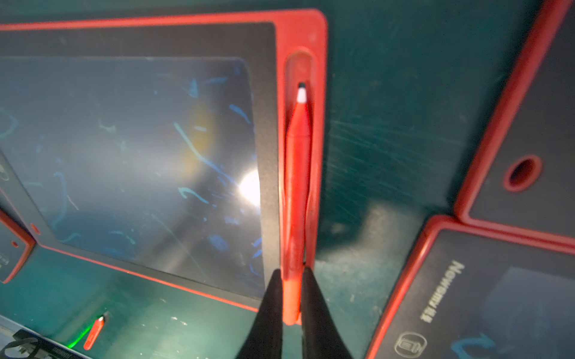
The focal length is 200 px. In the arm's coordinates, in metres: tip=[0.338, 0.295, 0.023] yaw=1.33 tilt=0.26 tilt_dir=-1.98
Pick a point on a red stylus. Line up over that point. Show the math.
Red stylus: pixel (298, 138)
Going straight down, the gripper lands at: (298, 286)
Offset right in the picture ≈ -0.002 m
Offset up in the picture ≈ 0.066 m
Picture right, in the arm's axes = (cos(yaw), sin(yaw)) = (cos(1.33), sin(1.33)) = (0.238, 0.971)
Picture up, in the arm's axes = (-sin(yaw), cos(yaw)) = (-0.971, 0.238)
Move = offset right · picture right + offset up · picture up = -0.002 · (0.238, 0.971) + 0.066 · (-0.971, 0.238) = (-0.065, 0.014) m
New position = tip + move = (0.338, 0.295) + (-0.065, 0.014) = (0.273, 0.309) m
Distance to move = √((-0.065)² + 0.014²) = 0.066 m
Lined up before moving (within 0.02 m)? 0.066 ≥ 0.02, so no
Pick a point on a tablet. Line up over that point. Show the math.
Tablet: pixel (142, 107)
Going straight down, the gripper lands at: (298, 286)
Offset right in the picture ≈ -0.073 m
Offset up in the picture ≈ 0.073 m
Picture right, in the arm's axes = (cos(yaw), sin(yaw)) = (cos(1.33), sin(1.33)) = (0.238, 0.971)
Picture up, in the arm's axes = (-sin(yaw), cos(yaw)) = (-0.971, 0.238)
Move = offset right · picture right + offset up · picture up = -0.073 · (0.238, 0.971) + 0.073 · (-0.971, 0.238) = (-0.088, -0.054) m
New position = tip + move = (0.338, 0.295) + (-0.088, -0.054) = (0.250, 0.241) m
Distance to move = √((-0.088)² + (-0.054)²) = 0.103 m
Lined up before moving (within 0.02 m)? 0.103 ≥ 0.02, so no
